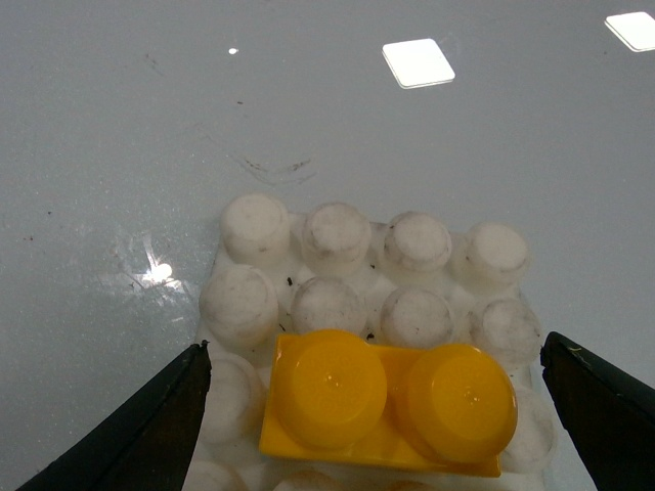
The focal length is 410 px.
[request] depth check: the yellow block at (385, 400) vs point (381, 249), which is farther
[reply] point (381, 249)
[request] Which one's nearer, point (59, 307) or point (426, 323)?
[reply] point (426, 323)
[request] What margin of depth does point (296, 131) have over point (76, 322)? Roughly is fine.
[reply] ~5 cm
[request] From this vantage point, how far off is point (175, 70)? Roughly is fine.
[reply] ~23 cm
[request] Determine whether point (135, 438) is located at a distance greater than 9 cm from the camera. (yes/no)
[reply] no
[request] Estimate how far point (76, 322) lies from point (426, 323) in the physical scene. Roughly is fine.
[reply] ~13 cm
